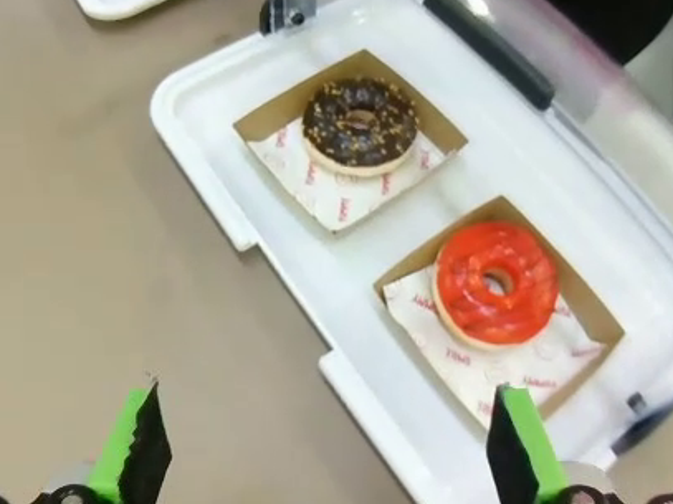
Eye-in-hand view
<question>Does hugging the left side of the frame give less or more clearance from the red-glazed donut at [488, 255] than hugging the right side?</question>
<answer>more</answer>
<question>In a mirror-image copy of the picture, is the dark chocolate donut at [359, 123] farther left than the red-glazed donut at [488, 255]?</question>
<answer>no</answer>
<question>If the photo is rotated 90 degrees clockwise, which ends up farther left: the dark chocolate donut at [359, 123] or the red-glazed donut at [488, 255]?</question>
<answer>the red-glazed donut</answer>
